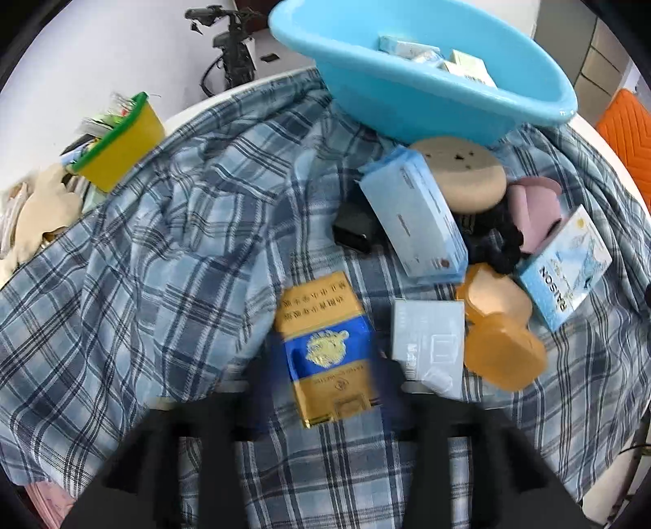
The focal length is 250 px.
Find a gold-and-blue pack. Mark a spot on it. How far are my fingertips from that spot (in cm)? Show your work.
Where the fingertips would meet: at (323, 339), depth ≈ 13.1 cm
Gold-and-blue pack: at (324, 327), depth ≈ 13.6 cm
Ahead = object depth - fingertip depth = 13.6 - 13.1 = 0.5 cm
Right of the fingertips ≈ 0.0 cm
Down from the fingertips ≈ -0.5 cm
Distance = sqrt(ahead^2 + right^2 + down^2) = sqrt(0.5^2 + 0.0^2 + (-0.5)^2) = 0.7 cm
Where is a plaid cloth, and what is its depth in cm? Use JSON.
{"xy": [157, 296], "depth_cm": 15.4}
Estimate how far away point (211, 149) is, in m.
0.23
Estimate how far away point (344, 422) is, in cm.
14.0
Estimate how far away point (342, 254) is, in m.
0.18
